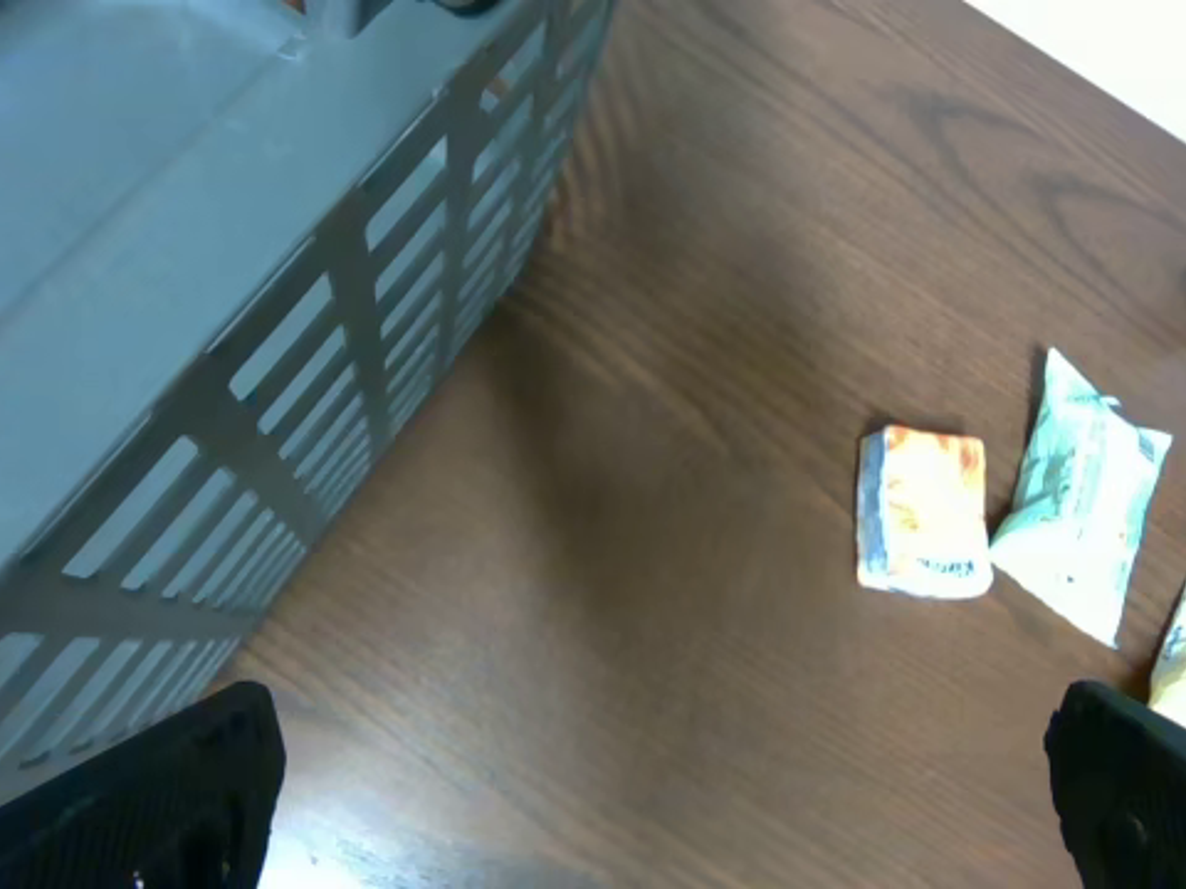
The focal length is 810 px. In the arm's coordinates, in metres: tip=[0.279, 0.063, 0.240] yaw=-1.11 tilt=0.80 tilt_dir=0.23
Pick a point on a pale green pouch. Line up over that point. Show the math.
Pale green pouch: at (1066, 542)
Going straight down, the gripper lands at: (507, 715)
Error right in the image ≈ 0.243 m
Error up in the image ≈ 0.077 m
Image right, in the arm's axes = (cos(yaw), sin(yaw)) = (cos(-1.11), sin(-1.11)) = (0.445, -0.896)
Image up, in the arm's axes = (-sin(yaw), cos(yaw)) = (0.896, 0.445)
Move = error right × image right + error up × image up = 0.243 × (0.445, -0.896) + 0.077 × (0.896, 0.445) = (0.177, -0.183) m
Target = tip + move = (0.279, 0.063) + (0.177, -0.183) = (0.456, -0.120) m
Distance to move = √(0.177² + (-0.183)²) = 0.255 m
Lined up to begin with (within 0.02 m)? 0.255 ≥ 0.02, so no
